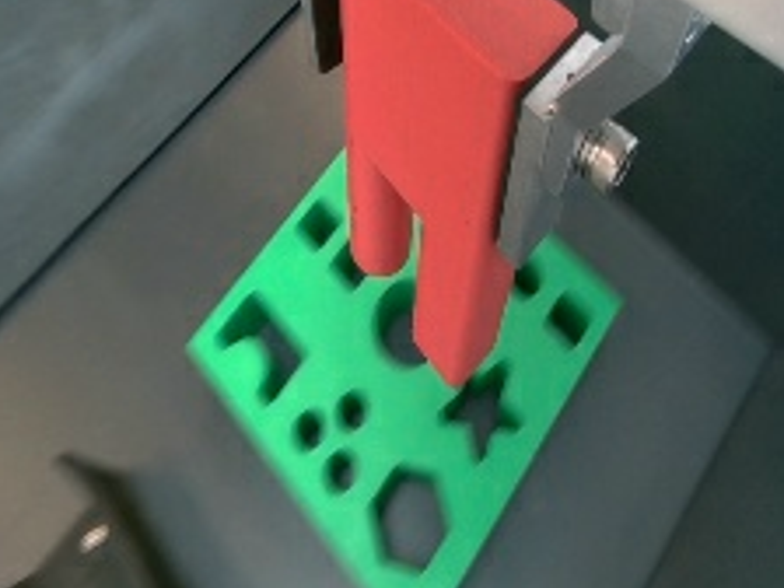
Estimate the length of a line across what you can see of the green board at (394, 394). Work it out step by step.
Physical span ~ 23.7 cm
Endpoints: (229, 298), (525, 471)
Apparent span = sqrt((525 - 229)**2 + (471 - 298)**2) = 343 px
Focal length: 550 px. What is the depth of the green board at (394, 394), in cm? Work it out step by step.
Depth = focal length * physical span / apparent span = 550 * 23.7 / 343 = 38.0 cm
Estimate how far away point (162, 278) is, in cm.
48.6
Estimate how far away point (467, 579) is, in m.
0.391
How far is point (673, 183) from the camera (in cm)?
43.6
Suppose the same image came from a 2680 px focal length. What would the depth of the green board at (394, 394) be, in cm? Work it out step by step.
Depth = focal length * physical span / apparent span = 2680 * 23.7 / 343 = 185.2 cm
